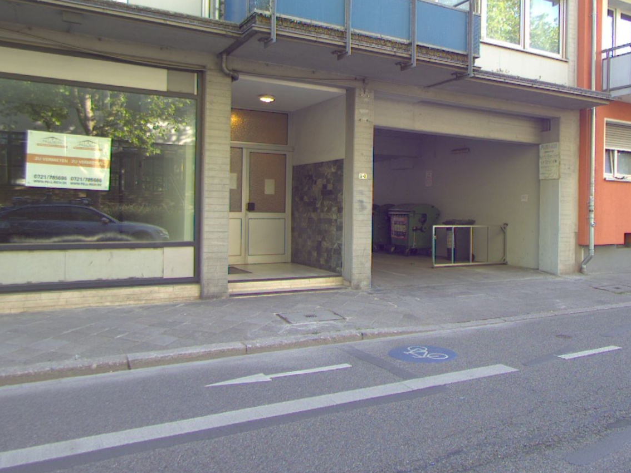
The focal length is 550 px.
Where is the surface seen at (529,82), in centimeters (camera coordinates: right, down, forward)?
(402, -276, 990)

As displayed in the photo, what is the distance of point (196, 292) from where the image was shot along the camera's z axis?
8367mm

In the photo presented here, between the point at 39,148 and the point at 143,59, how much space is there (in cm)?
181

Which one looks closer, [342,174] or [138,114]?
[342,174]

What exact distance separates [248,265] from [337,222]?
2340 mm

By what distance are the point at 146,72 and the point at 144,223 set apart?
4.84 m

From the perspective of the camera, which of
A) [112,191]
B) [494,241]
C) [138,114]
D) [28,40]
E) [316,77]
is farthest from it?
[112,191]

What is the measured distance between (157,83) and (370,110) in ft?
12.9

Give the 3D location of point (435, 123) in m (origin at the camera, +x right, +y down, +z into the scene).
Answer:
(2.43, -2.18, 10.80)

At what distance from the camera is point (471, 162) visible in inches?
564

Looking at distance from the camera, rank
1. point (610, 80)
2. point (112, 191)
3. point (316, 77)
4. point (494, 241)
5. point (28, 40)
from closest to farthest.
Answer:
point (28, 40) → point (316, 77) → point (610, 80) → point (494, 241) → point (112, 191)

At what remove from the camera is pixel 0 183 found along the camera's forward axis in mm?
19411

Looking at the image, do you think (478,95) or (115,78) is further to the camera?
(478,95)

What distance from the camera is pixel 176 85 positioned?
8.08 meters

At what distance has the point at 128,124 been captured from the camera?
11.7m

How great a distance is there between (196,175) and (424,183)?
933cm

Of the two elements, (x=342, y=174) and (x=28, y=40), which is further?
(x=342, y=174)

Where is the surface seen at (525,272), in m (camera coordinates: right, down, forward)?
(4.45, 0.75, 11.40)

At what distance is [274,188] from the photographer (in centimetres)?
1158

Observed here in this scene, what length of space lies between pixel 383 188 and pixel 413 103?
25.1 feet

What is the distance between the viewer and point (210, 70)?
8.17m

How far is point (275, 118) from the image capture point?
11690 millimetres

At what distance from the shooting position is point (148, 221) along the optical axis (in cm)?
1171
